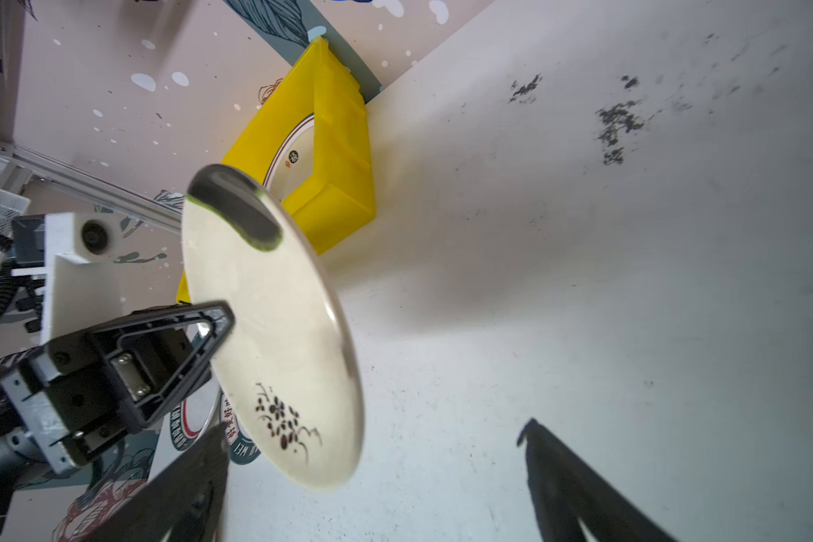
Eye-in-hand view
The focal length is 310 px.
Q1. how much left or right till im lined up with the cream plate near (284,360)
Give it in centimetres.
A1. left: 4.8

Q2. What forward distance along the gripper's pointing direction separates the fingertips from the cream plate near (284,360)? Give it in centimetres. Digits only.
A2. 6.2

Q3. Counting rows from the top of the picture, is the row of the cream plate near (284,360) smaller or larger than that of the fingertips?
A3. smaller

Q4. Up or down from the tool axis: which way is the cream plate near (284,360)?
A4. down

